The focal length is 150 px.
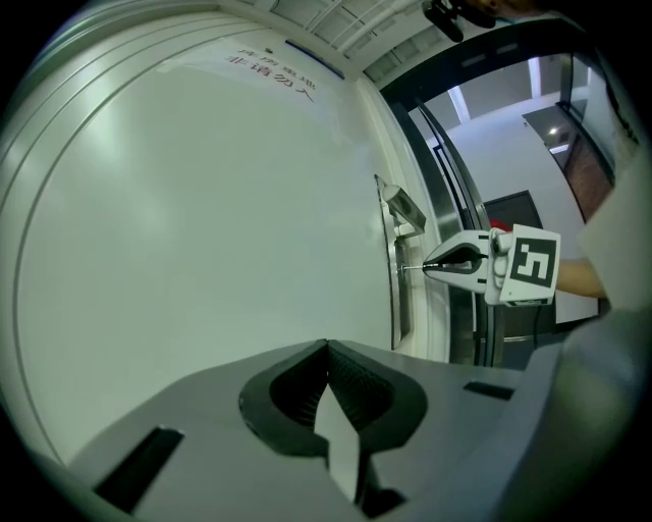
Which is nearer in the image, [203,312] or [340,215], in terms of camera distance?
[203,312]

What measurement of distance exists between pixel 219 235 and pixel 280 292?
0.070m

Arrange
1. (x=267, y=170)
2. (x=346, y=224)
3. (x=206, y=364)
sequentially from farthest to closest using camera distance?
(x=346, y=224) > (x=267, y=170) > (x=206, y=364)

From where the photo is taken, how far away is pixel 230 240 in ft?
0.368

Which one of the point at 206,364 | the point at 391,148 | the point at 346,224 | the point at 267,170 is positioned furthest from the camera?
the point at 391,148

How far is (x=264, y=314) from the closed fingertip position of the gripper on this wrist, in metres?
0.062

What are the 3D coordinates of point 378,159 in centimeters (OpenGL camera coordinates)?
(13.1, 26.4, -34.2)

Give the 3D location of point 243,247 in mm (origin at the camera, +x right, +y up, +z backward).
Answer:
(-69, 12, -118)

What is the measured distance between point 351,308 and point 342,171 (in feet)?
0.681

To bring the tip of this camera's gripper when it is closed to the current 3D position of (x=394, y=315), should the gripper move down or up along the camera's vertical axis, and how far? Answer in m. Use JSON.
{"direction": "down", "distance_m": 0.035}

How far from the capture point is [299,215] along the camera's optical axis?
158 millimetres

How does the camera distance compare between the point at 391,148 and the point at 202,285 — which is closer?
the point at 202,285

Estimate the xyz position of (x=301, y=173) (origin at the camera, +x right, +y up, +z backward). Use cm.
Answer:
(-3.2, 10.7, -17.1)

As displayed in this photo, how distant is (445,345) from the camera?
0.283 m

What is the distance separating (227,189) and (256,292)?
0.095 metres

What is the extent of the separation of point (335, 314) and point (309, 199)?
135mm

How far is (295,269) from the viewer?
5.71 inches

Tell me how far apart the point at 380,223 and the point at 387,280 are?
0.338ft

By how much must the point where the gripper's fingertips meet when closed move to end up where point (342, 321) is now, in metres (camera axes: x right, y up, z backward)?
(0.009, -0.015, -0.059)

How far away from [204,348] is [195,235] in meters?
0.085

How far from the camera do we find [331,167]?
0.210 meters

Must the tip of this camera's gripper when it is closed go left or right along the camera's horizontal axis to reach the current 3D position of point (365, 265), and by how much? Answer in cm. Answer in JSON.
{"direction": "right", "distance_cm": 4.5}

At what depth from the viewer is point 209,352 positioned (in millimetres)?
86

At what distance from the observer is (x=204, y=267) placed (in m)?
0.096

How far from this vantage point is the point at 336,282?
0.174 m

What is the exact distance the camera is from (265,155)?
0.144 m

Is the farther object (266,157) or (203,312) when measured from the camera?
(266,157)
